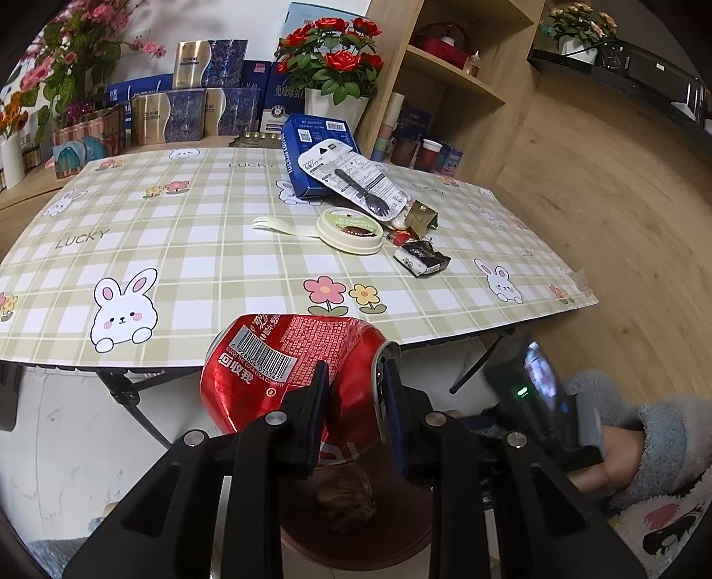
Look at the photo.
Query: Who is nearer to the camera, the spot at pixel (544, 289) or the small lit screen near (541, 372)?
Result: small lit screen near (541, 372)
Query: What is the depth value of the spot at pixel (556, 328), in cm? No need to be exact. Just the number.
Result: 70
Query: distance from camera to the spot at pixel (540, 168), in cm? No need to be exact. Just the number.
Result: 69
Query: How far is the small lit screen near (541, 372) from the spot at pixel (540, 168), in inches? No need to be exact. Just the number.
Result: 34
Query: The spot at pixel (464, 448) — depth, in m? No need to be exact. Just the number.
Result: 0.06
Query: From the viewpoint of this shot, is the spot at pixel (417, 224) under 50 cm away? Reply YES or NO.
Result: YES
